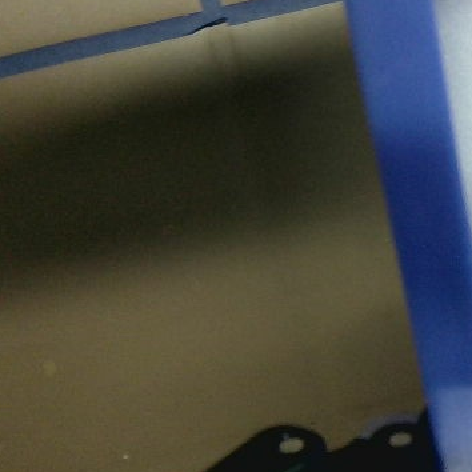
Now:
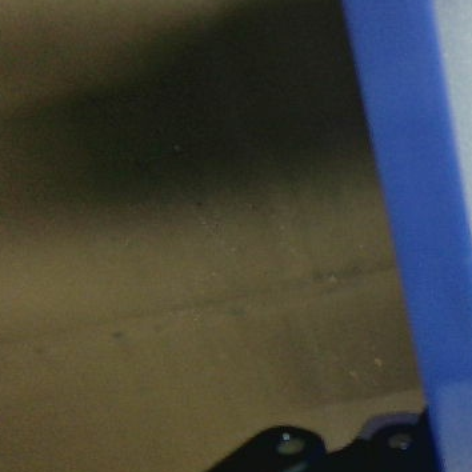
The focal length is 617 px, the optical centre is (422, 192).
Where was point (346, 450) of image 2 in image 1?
on the gripper
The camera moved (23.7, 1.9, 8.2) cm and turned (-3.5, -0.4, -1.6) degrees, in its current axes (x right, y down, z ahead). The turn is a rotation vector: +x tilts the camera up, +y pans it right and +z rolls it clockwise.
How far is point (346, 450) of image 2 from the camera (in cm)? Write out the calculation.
Same point in image 1: it moves with the camera, so can't triangulate
Depth by eye: about 11.0 cm
